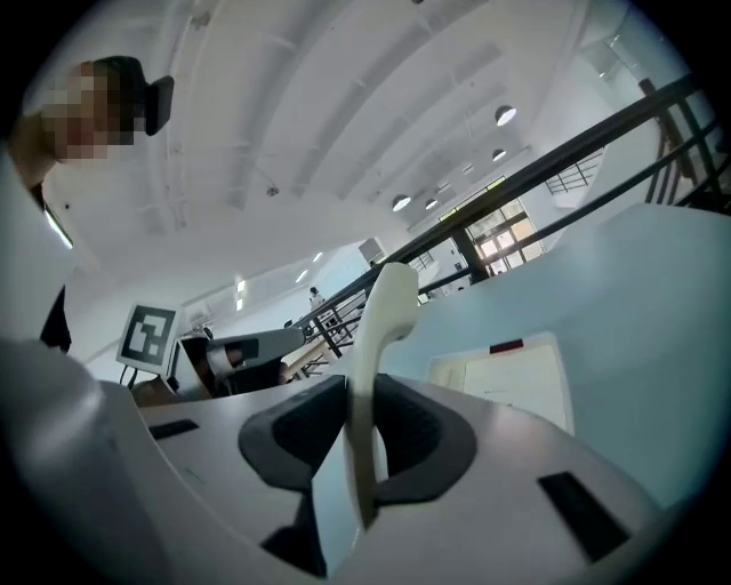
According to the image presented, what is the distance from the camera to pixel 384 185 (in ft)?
17.93

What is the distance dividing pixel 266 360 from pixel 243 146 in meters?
3.53

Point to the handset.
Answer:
(382, 321)

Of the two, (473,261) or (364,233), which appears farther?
(364,233)

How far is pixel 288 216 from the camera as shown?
3914 mm

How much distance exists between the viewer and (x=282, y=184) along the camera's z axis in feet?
11.29

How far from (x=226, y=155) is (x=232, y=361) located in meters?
3.54

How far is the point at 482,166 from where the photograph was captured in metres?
4.61

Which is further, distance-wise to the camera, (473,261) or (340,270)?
(340,270)

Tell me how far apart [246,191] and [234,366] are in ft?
13.51

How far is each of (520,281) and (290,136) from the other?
3.85m

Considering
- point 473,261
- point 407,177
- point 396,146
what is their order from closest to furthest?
1. point 473,261
2. point 396,146
3. point 407,177

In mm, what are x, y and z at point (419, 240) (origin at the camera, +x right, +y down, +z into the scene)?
(253, -224, 758)

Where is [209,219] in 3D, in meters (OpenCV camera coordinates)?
(-3.114, -1.389, 2.631)

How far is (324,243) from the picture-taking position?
15.246ft

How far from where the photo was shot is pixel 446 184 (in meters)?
5.44

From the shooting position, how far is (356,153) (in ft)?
12.04

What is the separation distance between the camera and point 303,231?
13.779 feet
